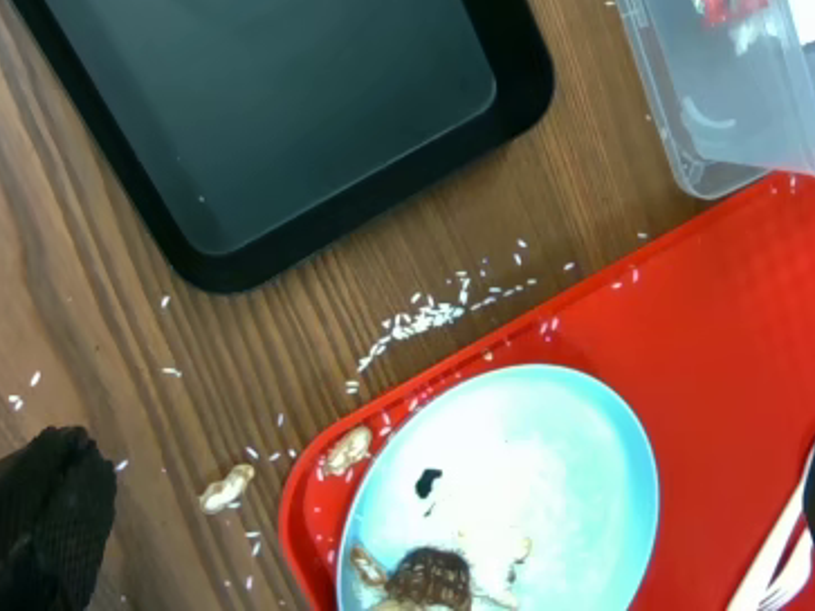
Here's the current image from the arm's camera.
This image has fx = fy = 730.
Q: What's the depth of the black tray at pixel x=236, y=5 in this frame?
A: 31.6 cm
Q: Horizontally speaking, is the black tray right of the tool tip?
A: no
Q: In the wrist cam, what up/down offset separates the end effector's pointing axis from the black tray?
A: up: 1.2 cm
